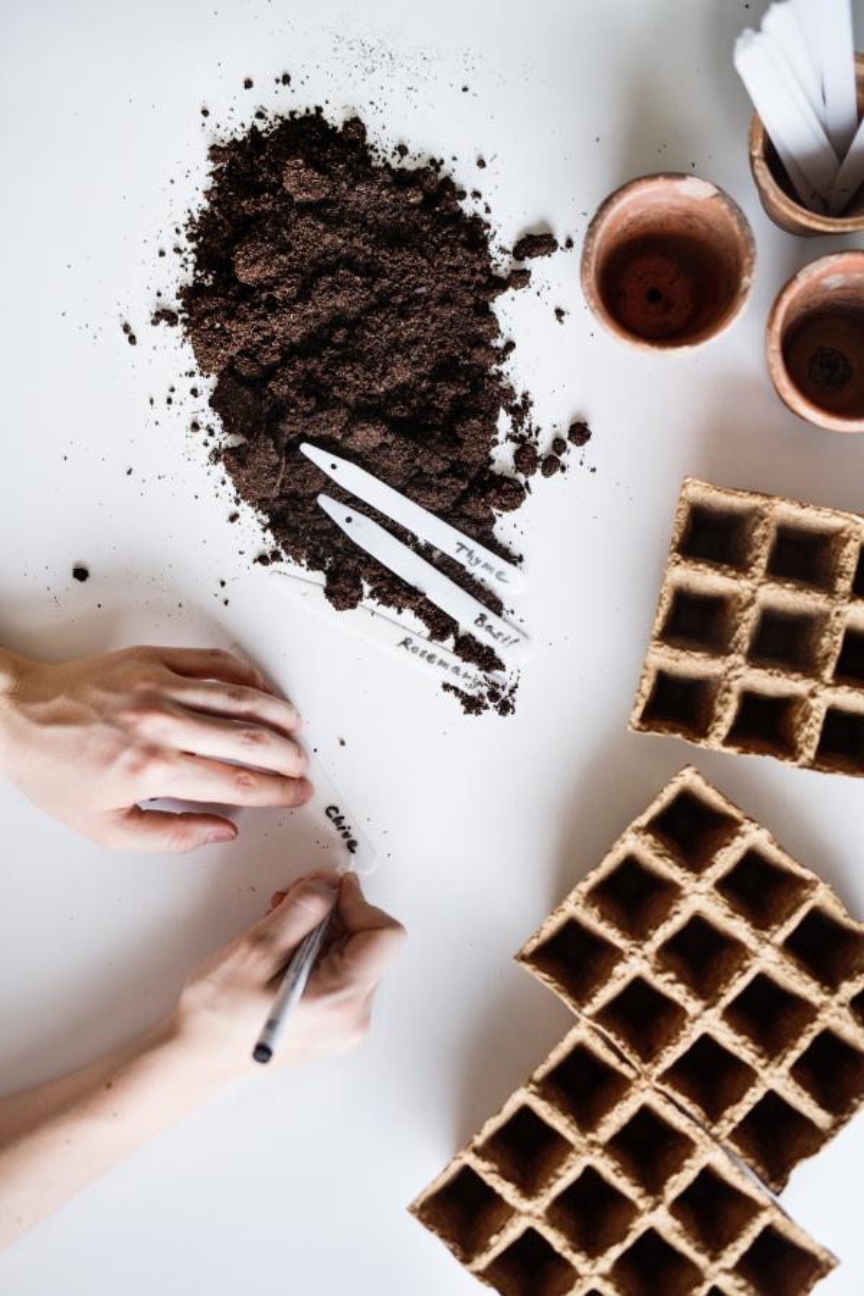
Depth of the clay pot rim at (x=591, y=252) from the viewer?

44.1 centimetres

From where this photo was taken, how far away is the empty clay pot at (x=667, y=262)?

48.9 centimetres

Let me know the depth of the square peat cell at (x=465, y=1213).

47.9 centimetres

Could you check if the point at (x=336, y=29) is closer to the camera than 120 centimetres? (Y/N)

Y

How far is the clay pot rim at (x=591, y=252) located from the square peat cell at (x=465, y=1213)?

52.3 centimetres

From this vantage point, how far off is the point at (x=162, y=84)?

51.1 centimetres

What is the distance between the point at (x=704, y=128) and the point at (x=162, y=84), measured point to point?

32.1 centimetres

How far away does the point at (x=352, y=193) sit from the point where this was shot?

49.4 centimetres

